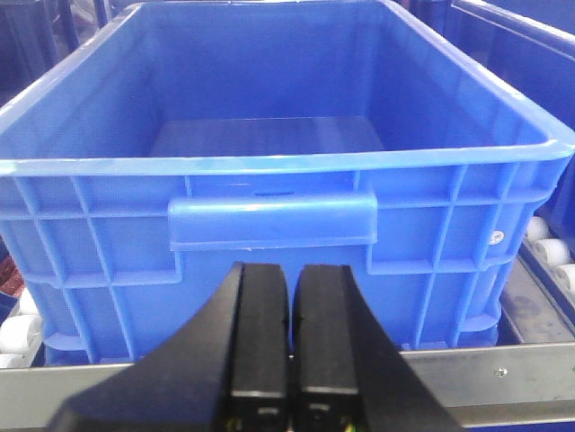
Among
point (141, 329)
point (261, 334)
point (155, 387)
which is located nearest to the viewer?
point (155, 387)

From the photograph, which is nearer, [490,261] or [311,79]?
[490,261]

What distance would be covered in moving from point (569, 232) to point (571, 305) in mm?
103

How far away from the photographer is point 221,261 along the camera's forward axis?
24.5 centimetres

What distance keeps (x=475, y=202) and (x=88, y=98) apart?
0.297 meters

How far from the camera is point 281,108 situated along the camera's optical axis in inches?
24.40

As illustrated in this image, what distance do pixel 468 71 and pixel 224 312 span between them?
297 mm

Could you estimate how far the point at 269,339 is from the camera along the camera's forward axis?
0.289 ft

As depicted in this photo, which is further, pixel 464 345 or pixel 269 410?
pixel 464 345

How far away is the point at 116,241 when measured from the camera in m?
0.242

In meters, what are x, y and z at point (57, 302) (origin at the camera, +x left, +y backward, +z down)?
(0.130, -0.266, 0.063)

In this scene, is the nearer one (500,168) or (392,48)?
(500,168)

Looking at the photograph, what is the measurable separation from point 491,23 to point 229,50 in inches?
12.26

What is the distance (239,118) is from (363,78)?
177 mm

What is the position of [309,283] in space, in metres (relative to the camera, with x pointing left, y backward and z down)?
(-0.008, -0.105, 0.021)

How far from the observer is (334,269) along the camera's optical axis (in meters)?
0.114

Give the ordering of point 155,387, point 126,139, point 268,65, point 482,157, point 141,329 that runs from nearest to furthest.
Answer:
point 155,387 < point 482,157 < point 141,329 < point 126,139 < point 268,65

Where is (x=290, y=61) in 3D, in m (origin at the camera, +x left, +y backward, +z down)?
(-0.018, -0.587, -0.177)

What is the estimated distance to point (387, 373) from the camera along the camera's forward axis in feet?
0.249

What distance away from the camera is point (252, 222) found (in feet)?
0.730

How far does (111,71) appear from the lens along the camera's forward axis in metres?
0.417

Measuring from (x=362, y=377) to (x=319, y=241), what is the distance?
15.7 cm

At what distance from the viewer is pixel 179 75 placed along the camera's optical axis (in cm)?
59.1
